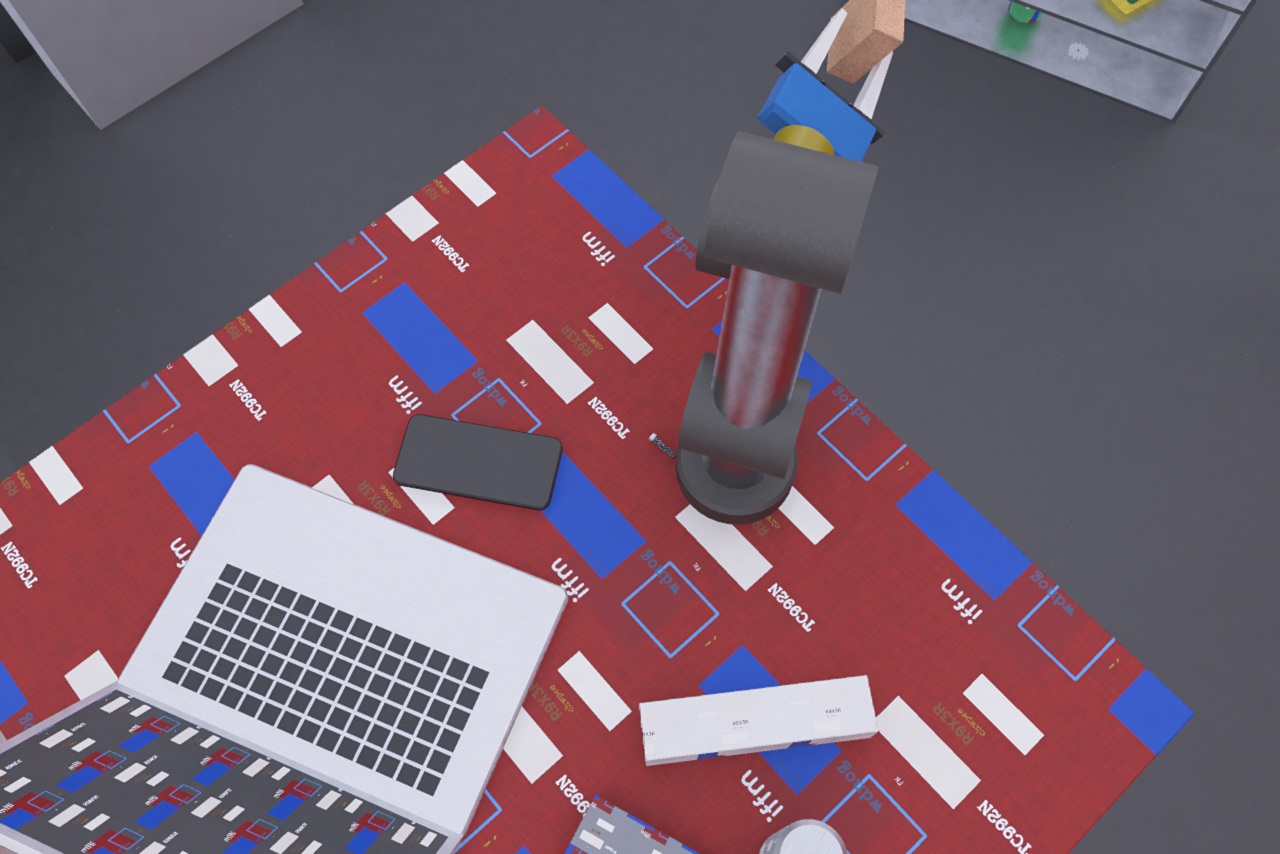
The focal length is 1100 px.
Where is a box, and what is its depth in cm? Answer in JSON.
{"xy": [757, 720], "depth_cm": 90.8}
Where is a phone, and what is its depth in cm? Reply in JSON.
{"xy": [478, 462], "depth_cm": 103.5}
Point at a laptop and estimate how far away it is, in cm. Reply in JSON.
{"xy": [293, 694], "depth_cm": 94.7}
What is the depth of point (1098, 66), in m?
2.210
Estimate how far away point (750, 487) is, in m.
0.994
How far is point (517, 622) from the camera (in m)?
0.970
